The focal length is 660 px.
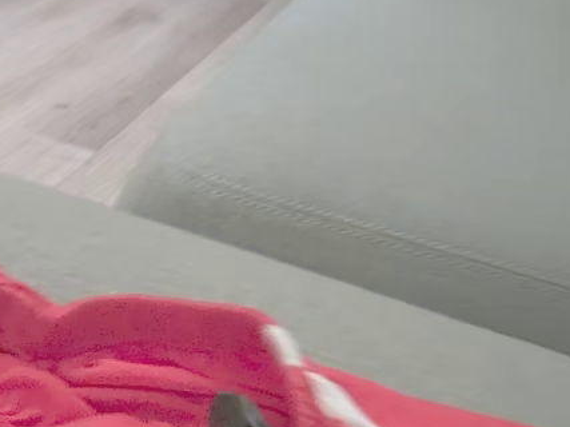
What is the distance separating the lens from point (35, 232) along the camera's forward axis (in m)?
0.30

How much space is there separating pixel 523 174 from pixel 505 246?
0.07 m

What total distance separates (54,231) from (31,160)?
89.7 cm

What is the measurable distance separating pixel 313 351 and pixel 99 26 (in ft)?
5.61

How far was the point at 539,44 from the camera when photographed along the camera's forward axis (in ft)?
2.50

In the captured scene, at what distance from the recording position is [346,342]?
28.5cm

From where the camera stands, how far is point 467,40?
2.414ft

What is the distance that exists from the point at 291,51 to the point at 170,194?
23.7 cm

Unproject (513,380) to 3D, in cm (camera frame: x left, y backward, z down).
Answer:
(-8.8, -29.2, 6.7)

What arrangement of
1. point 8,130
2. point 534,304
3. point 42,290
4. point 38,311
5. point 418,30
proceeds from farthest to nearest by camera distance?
1. point 8,130
2. point 418,30
3. point 534,304
4. point 42,290
5. point 38,311

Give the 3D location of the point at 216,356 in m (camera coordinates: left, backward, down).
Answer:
(0.018, -0.200, 0.042)

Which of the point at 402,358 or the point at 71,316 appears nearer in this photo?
the point at 71,316

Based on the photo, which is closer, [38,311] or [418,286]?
[38,311]

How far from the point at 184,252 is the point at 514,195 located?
10.19 inches

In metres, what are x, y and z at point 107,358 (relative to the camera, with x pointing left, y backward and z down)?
(0.052, -0.196, 0.043)

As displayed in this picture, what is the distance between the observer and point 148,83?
5.031 feet

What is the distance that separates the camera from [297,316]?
29.5 centimetres

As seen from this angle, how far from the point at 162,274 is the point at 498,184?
0.929 feet

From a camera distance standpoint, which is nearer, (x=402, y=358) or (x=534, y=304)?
(x=402, y=358)

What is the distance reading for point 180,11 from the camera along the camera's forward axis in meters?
2.02

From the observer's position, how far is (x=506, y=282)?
0.47 metres

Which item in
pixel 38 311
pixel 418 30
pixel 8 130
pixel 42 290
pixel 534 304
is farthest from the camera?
pixel 8 130

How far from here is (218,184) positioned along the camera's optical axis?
1.603 ft
